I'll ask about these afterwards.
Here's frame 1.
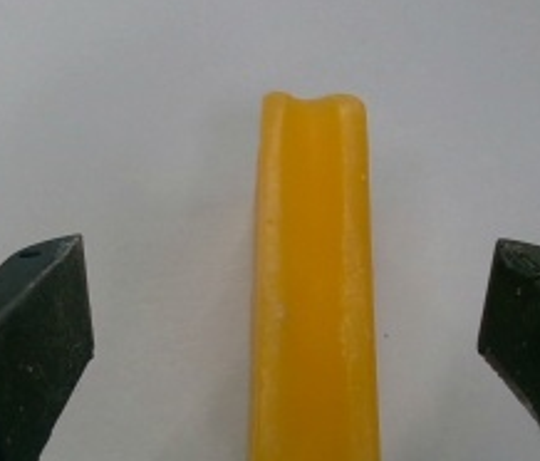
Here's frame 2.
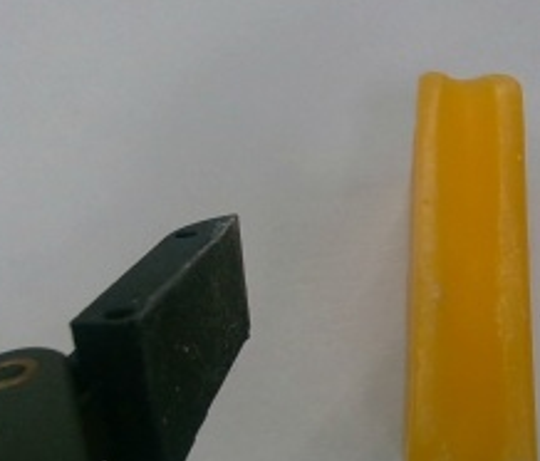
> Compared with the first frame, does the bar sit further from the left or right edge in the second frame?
Left.
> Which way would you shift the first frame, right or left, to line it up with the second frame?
Right.
